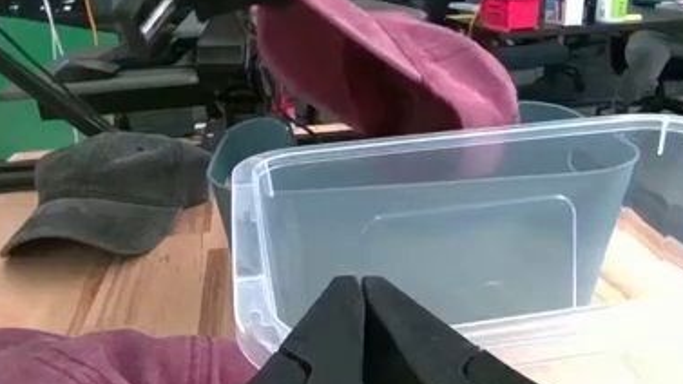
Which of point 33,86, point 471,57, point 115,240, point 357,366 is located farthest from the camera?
point 33,86

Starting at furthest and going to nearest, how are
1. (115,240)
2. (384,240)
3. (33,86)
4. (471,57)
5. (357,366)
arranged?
1. (33,86)
2. (115,240)
3. (471,57)
4. (384,240)
5. (357,366)

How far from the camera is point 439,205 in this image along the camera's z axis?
0.966 ft

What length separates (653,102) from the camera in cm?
308.3

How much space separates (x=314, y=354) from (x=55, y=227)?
0.504 meters

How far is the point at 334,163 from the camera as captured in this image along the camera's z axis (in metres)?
0.301

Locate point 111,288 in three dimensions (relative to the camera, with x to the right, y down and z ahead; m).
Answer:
(-0.192, 0.081, 0.476)

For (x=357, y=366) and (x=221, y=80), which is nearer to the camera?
(x=357, y=366)

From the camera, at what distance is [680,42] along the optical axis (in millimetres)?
2826

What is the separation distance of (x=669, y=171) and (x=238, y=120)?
0.519 m

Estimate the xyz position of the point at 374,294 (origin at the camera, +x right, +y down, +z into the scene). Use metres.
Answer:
(0.005, 0.017, 0.096)

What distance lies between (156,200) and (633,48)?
9.232ft

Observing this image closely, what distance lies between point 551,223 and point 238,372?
0.177 m

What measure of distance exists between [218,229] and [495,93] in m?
0.299

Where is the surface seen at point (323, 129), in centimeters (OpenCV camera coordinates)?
(-2.7, -8.8, 82.9)

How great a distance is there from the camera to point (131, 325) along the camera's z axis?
0.427 meters

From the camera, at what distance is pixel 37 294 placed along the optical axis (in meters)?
0.471

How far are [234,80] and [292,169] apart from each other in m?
0.437

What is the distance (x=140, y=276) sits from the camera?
0.494 meters

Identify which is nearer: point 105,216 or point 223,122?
point 105,216

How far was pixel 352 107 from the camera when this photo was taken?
48.2cm

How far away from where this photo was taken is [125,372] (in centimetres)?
28.1

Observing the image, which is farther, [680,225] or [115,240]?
[115,240]
